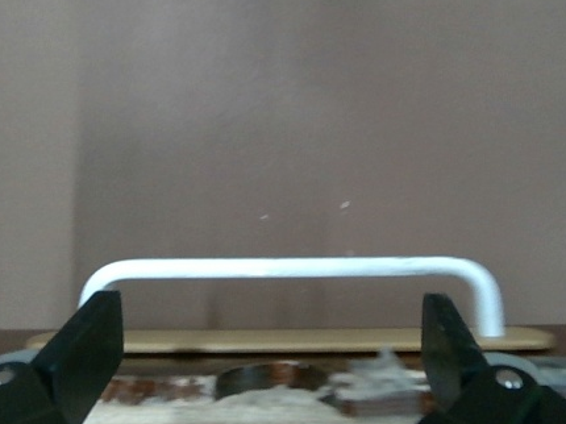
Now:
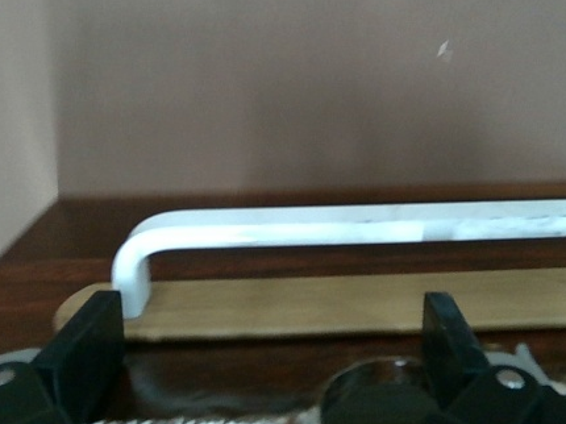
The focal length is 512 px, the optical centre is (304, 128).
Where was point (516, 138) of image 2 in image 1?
out of view
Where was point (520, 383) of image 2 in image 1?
on the gripper
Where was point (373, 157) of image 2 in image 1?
out of view
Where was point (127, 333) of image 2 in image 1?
on the gripper
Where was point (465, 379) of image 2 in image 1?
on the gripper
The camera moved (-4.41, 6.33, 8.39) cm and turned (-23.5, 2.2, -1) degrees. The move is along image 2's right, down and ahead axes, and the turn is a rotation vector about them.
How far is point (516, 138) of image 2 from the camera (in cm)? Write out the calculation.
Same point in image 1: out of view, so can't triangulate
Depth ≈ 31.3 cm
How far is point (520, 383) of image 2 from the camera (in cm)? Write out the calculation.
Same point in image 1: it moves with the camera, so can't triangulate
Depth ≈ 10.4 cm
